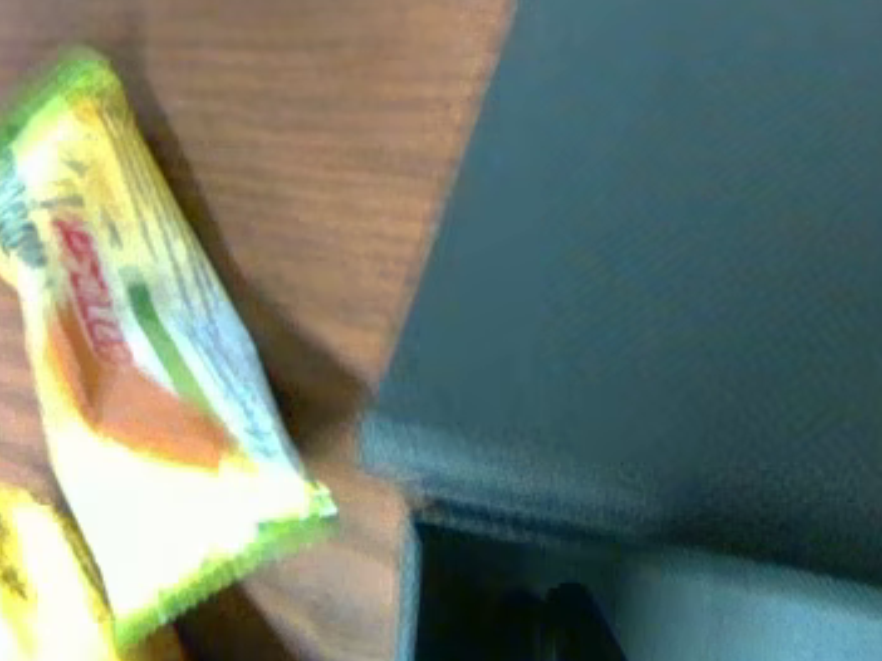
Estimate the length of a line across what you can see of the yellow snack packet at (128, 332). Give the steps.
Physical size ≈ 4.1 cm
Edges: (37, 378), (222, 287)
Size in pixels = √((222 - 37)² + (378 - 287)²) = 206 px
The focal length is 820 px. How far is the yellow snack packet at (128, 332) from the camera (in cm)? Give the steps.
Distance from the camera = focal length × physical size / size in pixels = 820 × 4.1 / 206 = 16.3 cm
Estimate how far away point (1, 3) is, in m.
0.210
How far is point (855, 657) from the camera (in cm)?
13.8
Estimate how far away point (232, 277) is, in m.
0.183
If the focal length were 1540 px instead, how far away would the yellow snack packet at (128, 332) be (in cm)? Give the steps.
Distance from the camera = focal length × physical size / size in pixels = 1540 × 4.1 / 206 = 30.7 cm
